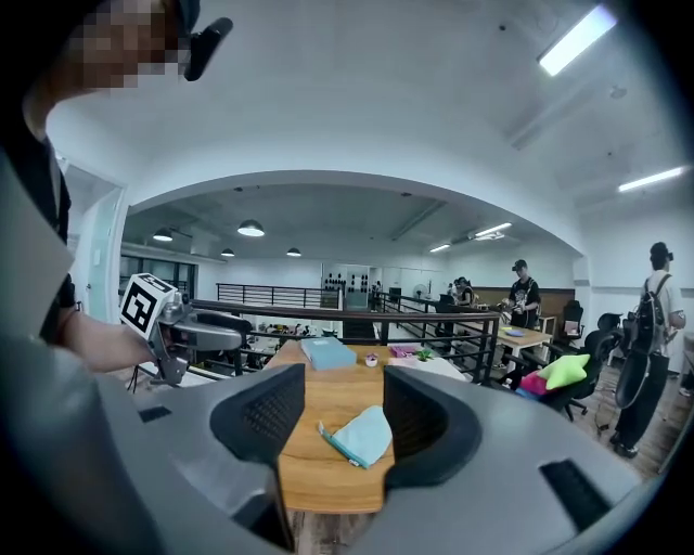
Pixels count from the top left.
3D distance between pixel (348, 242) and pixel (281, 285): 3.17 meters
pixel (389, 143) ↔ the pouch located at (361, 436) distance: 1.98 meters
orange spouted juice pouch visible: Nope
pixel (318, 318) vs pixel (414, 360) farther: Pixel (318, 318)
